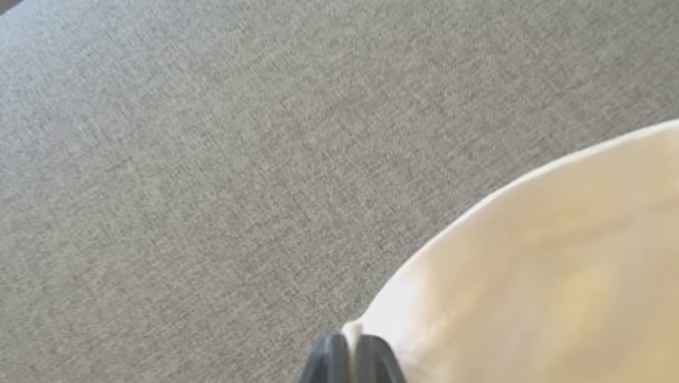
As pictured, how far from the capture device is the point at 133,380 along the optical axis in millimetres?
140

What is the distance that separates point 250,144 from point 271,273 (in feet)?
0.124

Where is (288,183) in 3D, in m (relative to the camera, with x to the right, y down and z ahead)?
(-0.014, -0.002, 0.154)

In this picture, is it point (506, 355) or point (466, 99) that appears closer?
point (506, 355)

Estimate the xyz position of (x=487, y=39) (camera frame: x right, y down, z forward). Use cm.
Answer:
(4.1, -4.2, 16.3)

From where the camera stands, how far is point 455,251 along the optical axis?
0.127m

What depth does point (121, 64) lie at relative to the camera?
0.180 metres

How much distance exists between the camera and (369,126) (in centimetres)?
15.7

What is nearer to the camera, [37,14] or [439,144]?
[439,144]

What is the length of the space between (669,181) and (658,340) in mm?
36

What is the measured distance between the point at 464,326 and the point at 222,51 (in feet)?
0.351

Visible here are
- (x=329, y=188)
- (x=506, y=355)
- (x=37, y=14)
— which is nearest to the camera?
(x=506, y=355)

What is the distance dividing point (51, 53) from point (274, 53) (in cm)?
7.5

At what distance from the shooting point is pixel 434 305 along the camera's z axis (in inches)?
4.85

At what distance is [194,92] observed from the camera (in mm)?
170

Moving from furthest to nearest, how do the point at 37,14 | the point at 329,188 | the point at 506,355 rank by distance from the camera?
the point at 37,14 > the point at 329,188 > the point at 506,355

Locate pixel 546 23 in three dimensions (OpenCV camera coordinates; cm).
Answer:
(5.7, -4.6, 16.3)

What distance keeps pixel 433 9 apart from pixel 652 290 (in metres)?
0.096

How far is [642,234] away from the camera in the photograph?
0.426ft

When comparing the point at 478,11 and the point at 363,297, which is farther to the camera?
the point at 478,11

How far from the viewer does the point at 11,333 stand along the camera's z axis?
15.0 centimetres

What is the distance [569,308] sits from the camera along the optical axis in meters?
0.127

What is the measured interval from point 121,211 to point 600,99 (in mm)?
131
